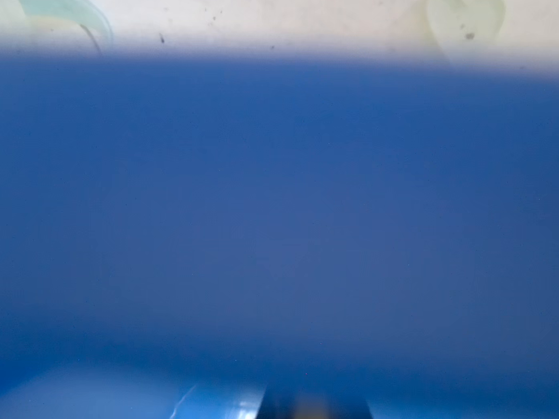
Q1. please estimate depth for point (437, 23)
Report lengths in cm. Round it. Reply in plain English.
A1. In camera coordinates, point (437, 23) has a depth of 12 centimeters.

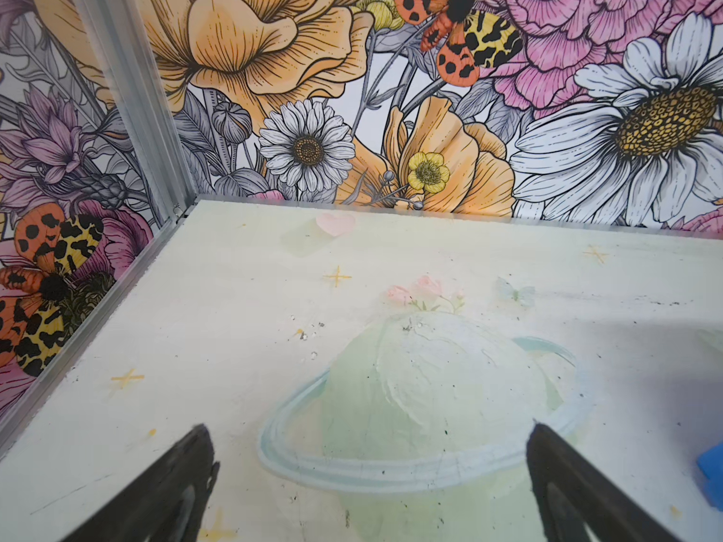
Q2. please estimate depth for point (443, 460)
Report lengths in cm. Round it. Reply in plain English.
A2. In camera coordinates, point (443, 460) has a depth of 23 centimeters.

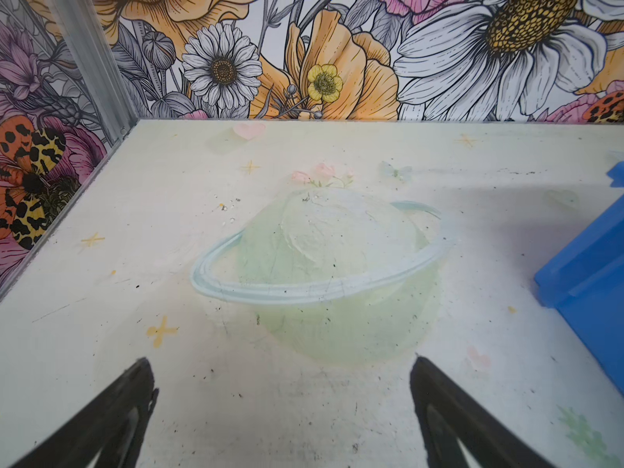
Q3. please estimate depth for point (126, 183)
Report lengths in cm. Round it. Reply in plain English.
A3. In camera coordinates, point (126, 183) has a depth of 32 centimeters.

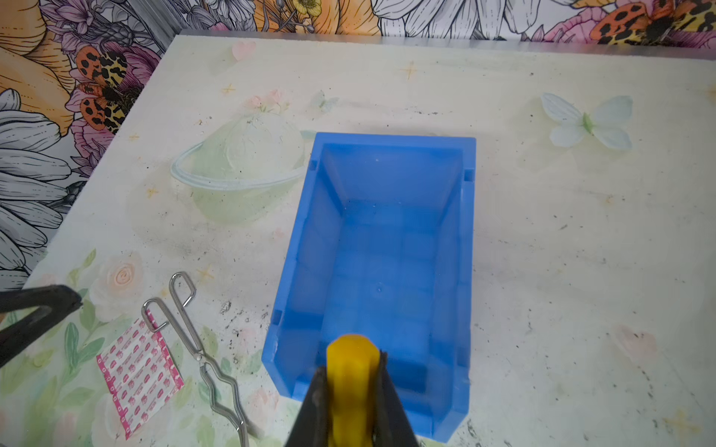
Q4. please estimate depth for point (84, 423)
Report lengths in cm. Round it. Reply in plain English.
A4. In camera coordinates, point (84, 423) has a depth of 33 centimeters.

